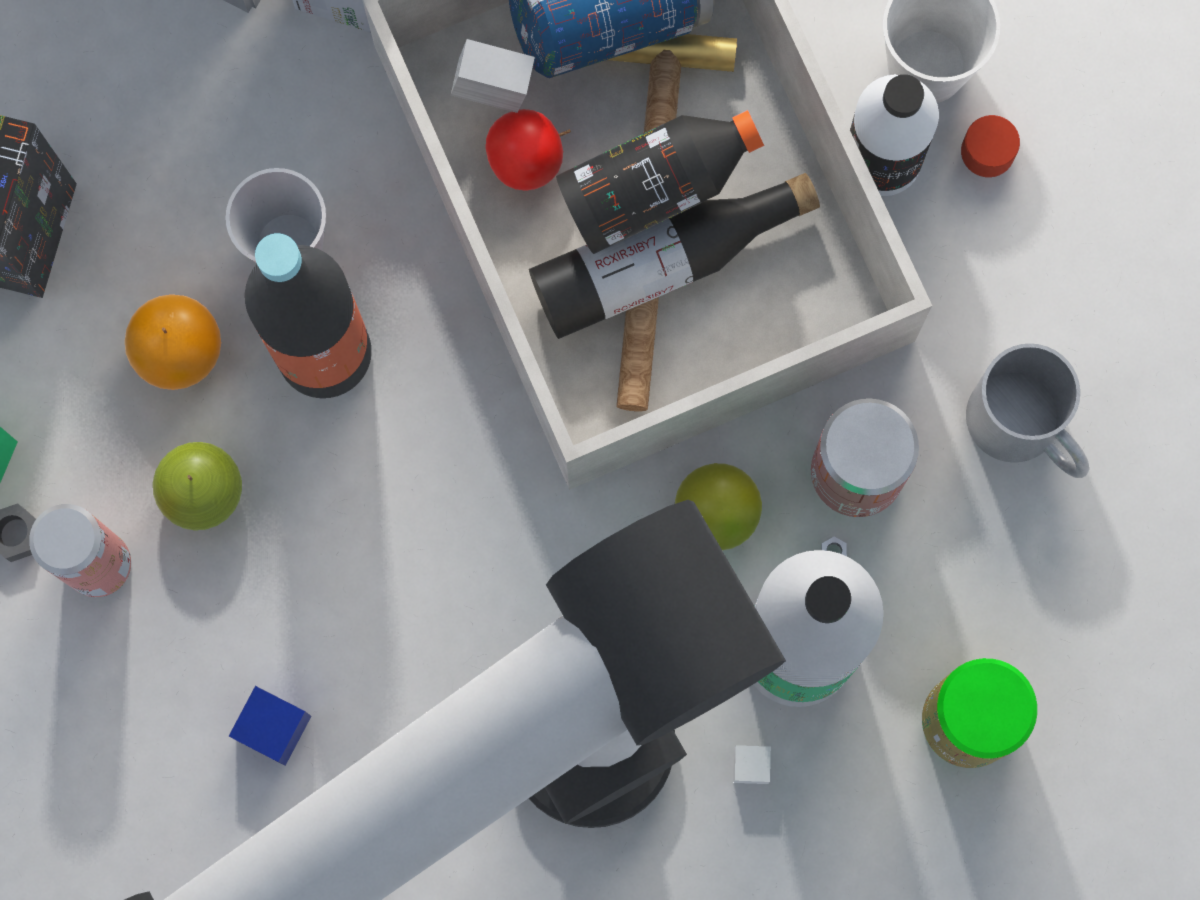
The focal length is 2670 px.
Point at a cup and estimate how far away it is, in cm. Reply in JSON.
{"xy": [275, 210], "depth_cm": 213.6}
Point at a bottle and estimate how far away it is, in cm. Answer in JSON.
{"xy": [654, 176], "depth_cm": 202.5}
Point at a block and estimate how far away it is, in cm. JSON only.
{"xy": [752, 764], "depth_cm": 204.2}
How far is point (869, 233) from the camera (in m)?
2.08
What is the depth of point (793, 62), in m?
2.09
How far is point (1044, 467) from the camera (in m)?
2.11
